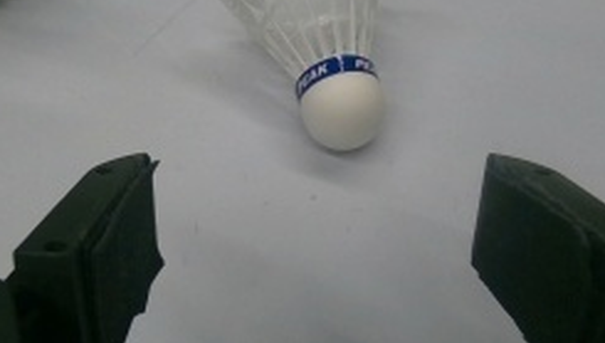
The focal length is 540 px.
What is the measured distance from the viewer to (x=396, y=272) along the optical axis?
141mm

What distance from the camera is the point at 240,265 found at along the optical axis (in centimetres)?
14.5

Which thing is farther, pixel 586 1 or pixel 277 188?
pixel 586 1

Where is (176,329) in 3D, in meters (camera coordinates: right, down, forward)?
(-0.032, 0.040, 0.134)

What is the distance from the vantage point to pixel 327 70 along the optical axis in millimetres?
155

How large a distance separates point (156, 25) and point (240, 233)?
0.118 metres

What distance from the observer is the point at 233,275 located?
0.469ft

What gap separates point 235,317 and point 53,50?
151mm

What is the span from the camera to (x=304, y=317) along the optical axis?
0.440ft

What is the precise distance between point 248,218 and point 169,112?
58 millimetres

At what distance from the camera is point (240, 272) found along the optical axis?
0.472ft

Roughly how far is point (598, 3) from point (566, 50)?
36 millimetres

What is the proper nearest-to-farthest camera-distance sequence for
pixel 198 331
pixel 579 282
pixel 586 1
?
pixel 579 282
pixel 198 331
pixel 586 1

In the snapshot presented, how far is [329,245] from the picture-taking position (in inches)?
5.82

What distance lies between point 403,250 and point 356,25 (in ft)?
0.225

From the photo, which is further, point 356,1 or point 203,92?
point 203,92

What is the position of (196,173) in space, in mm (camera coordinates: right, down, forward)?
(-34, 1, 168)

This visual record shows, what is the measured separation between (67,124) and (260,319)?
10.7 cm

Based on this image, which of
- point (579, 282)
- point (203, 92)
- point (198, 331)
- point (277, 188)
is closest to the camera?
point (579, 282)

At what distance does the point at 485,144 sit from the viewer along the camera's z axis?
17.0 centimetres

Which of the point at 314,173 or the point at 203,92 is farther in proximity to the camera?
the point at 203,92

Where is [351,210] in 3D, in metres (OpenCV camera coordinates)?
(0.014, 0.011, 0.156)

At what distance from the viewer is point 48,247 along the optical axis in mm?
68
